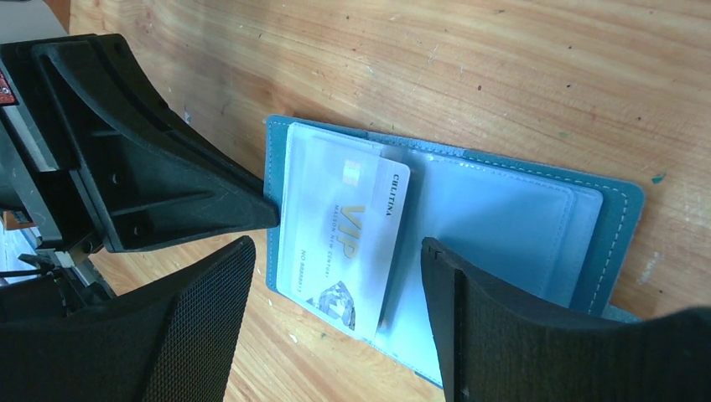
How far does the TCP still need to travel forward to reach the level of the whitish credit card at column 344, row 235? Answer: 13mm
